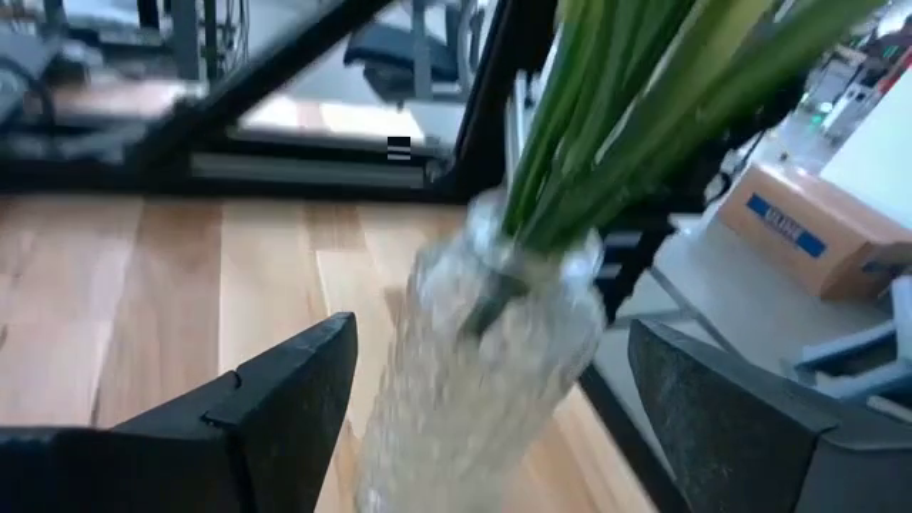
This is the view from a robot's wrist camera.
### What is the projected distance from the fingertips to the vase at (473, 389) along the approach direction?
0.3 inches

### What two moves in the plane normal to the approach direction would put the TCP in line with the vase at (473, 389)?
left: 0.2 inches; down: 0.7 inches

